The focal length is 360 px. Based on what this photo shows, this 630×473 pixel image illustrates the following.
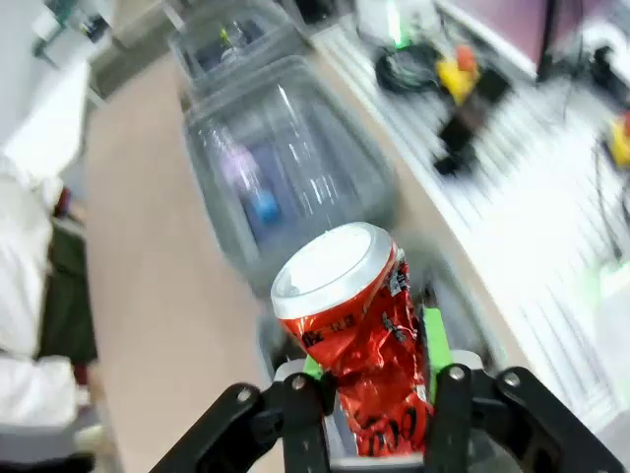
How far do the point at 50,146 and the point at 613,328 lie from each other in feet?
4.653

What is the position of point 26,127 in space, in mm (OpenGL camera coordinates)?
(-1143, 452, -1027)

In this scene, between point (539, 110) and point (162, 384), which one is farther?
point (539, 110)

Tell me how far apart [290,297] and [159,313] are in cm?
48.1

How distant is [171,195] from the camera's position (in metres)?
0.597

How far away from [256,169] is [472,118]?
35.7cm

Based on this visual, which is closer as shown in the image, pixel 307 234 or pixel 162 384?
pixel 307 234

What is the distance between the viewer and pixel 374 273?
10.8 centimetres

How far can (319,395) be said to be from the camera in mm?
105

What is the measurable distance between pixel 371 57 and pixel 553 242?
22.95 inches

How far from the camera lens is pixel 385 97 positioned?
724 millimetres

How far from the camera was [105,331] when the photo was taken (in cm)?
53.9

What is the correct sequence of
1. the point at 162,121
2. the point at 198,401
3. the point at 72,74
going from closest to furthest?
the point at 198,401
the point at 162,121
the point at 72,74

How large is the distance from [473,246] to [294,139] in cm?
34.4

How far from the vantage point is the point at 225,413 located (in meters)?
0.099

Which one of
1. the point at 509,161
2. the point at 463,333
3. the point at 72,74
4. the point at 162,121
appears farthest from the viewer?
the point at 72,74

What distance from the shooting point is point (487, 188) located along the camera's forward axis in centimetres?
58.7

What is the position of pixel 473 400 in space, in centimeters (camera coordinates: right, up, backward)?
(4.8, -4.7, -9.2)

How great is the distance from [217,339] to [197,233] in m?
0.175

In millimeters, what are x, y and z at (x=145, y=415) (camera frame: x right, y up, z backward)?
(-261, -267, -462)

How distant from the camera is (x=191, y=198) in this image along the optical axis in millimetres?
578

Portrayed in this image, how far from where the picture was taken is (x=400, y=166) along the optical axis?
498 mm

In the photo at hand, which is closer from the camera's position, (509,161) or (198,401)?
(198,401)
